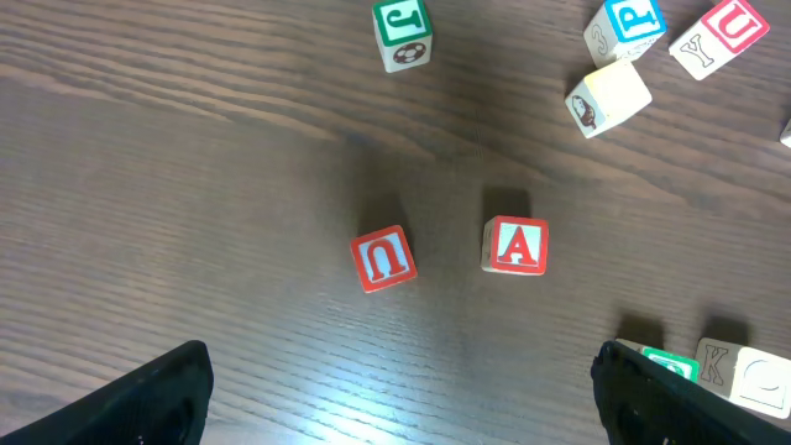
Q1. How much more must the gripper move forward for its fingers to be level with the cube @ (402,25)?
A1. Something like 19.3 centimetres.

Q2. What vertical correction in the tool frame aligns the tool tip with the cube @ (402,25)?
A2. It's 7.3 centimetres up.

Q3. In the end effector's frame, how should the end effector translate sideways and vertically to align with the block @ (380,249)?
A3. Go 0.9 centimetres left and 3.6 centimetres down.

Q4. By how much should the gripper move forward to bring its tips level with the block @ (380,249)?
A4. Approximately 11.8 centimetres.

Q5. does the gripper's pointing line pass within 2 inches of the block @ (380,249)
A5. yes

